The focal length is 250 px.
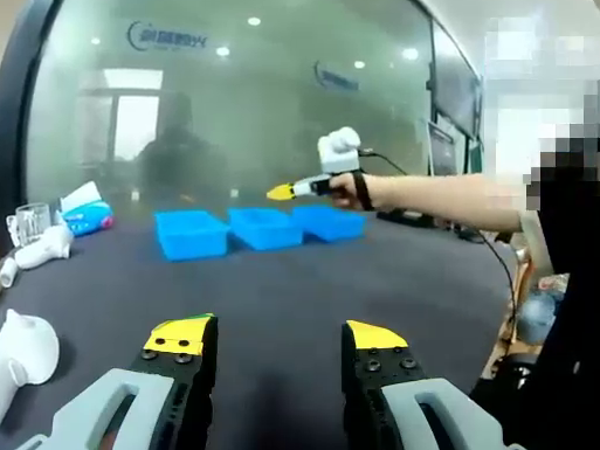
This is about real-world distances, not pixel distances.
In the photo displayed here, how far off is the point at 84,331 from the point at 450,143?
129.6cm

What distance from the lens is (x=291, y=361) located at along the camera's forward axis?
0.197 metres

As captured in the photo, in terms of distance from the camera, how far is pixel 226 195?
710mm

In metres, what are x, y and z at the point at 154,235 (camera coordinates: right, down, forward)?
(-0.323, 0.025, 0.487)

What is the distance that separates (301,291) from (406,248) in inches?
13.77

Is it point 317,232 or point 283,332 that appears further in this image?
point 317,232

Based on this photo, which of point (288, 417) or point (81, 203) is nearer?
point (288, 417)

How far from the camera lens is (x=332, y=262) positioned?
44.6 cm

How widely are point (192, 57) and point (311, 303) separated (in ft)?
2.256

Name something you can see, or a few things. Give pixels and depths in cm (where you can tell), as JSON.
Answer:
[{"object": "tissue pack", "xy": [90, 216], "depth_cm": 40.5}, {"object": "dark tabletop", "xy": [287, 285], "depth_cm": 34.3}, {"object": "glass wall", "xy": [230, 85]}]

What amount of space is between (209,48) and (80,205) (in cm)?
55.1

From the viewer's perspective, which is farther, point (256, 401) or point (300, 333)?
point (300, 333)

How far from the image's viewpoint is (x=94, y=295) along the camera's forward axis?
0.742ft

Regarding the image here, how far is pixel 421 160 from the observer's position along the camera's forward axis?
1325mm

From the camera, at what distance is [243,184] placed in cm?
73.4

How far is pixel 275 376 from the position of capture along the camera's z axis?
177 millimetres

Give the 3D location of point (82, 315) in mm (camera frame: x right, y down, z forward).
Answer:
(-240, 104, 183)

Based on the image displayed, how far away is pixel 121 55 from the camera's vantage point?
0.410m
